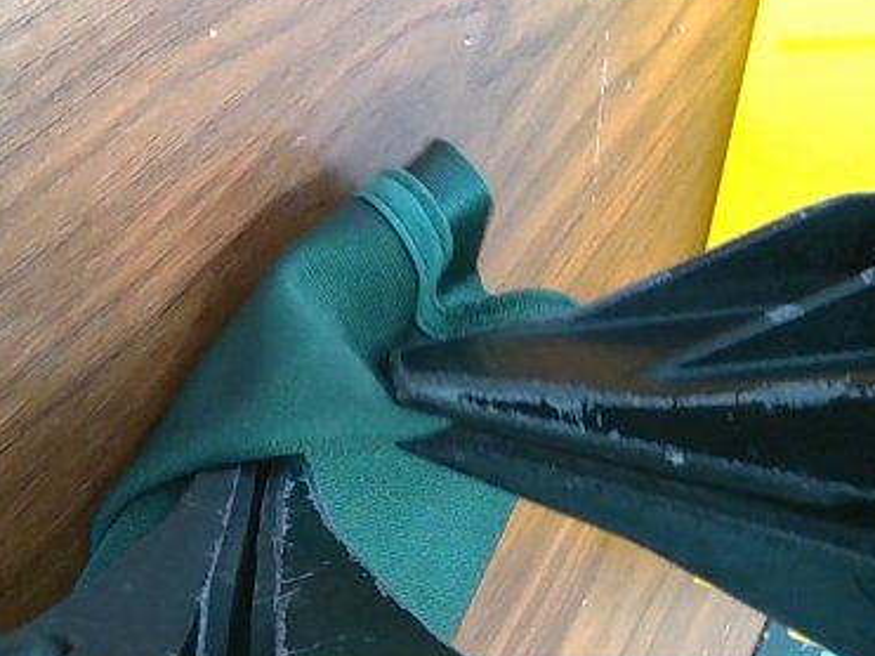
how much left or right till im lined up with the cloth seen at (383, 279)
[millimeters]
Something like 20 mm right.
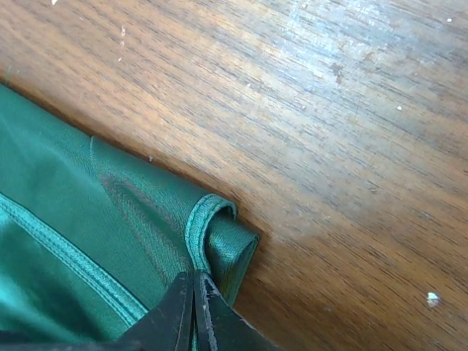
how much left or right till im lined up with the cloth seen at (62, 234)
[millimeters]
Something like 70 mm left.
